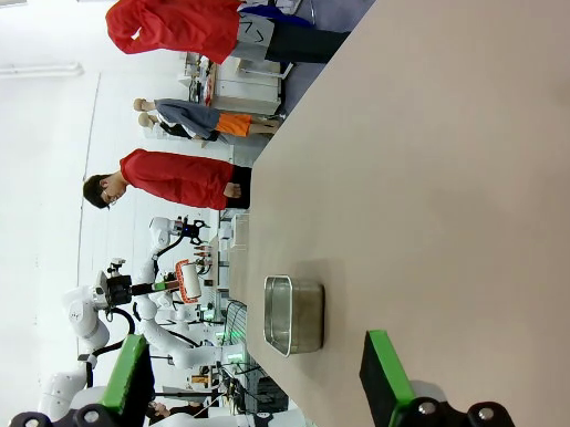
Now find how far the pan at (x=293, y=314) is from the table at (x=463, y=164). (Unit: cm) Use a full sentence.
In the real scene, the table at (x=463, y=164) and the pan at (x=293, y=314) are separated by 34.2 centimetres, point to point.
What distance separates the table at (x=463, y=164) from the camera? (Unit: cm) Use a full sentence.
From the look of it, the table at (x=463, y=164) is 31.8 centimetres from the camera.
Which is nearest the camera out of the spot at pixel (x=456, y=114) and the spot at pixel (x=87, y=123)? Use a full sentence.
The nearer to the camera, of the spot at pixel (x=456, y=114) and the spot at pixel (x=87, y=123), is the spot at pixel (x=456, y=114).
